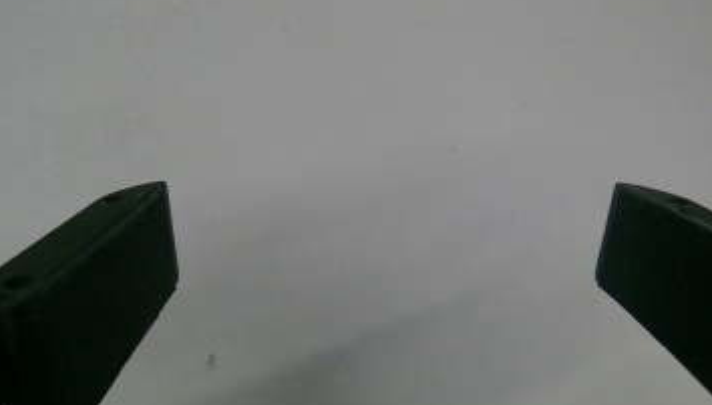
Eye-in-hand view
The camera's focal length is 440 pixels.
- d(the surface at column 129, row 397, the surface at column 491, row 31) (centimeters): 23
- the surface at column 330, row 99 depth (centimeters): 19
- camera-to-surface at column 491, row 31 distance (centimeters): 23
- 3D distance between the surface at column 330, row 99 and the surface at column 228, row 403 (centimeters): 13
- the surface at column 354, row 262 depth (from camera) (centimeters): 16
